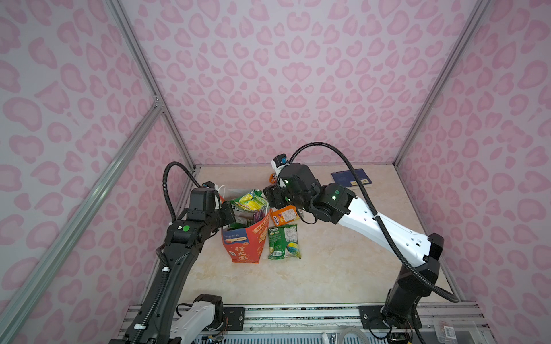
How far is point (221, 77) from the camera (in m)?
0.893
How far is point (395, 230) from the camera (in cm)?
45.0
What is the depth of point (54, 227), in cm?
53.6
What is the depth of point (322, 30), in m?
0.785
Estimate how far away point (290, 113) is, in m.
1.029
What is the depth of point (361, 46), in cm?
82.2
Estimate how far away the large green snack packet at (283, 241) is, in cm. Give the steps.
Endpoints: (282, 225), (284, 257)
True span: about 14.0 cm
Span in the image = sqrt((284 - 282)^2 + (257 - 225)^2) = 32 px
Focal length: about 210 px
Distance = focal length * true span / span in the image = 210 * 14.0 / 32 = 91.9 cm
